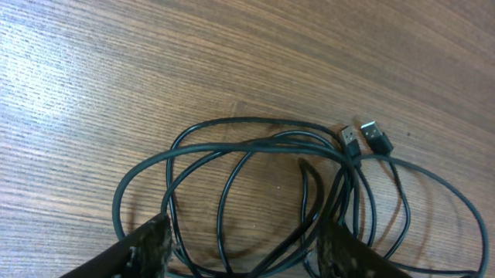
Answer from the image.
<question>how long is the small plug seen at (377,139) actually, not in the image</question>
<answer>1.3 inches.</answer>
